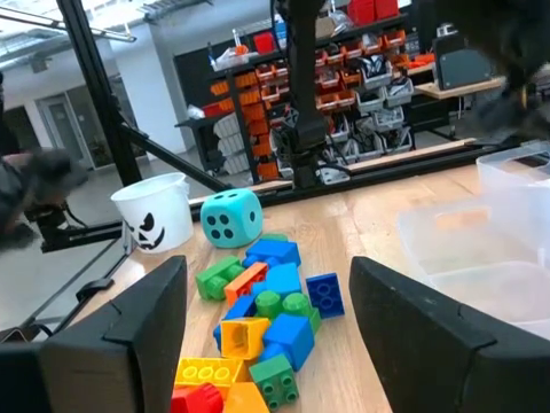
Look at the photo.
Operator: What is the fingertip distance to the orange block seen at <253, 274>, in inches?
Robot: 13.8 in
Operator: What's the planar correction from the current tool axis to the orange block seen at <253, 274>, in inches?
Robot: right by 0.3 in, down by 7.1 in
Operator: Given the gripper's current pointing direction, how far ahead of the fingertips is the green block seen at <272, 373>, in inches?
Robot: 5.4 in
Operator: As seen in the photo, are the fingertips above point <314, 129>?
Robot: no
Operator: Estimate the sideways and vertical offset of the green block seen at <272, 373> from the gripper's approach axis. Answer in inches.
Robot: right by 0.6 in, down by 6.8 in
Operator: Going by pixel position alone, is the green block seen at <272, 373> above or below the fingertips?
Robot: below
